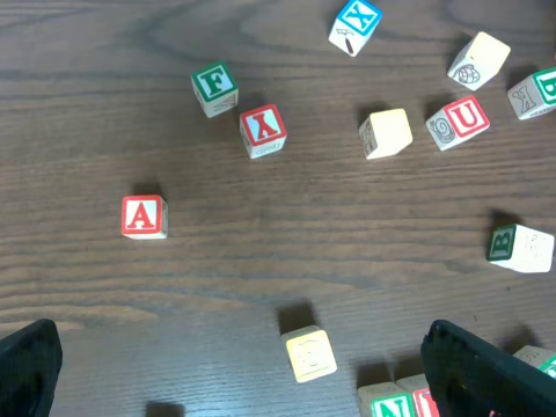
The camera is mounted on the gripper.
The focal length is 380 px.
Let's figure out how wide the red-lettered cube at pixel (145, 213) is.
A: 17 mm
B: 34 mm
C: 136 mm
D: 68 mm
B
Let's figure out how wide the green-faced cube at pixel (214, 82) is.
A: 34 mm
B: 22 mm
A
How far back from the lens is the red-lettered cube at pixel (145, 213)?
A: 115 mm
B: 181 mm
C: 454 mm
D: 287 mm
D
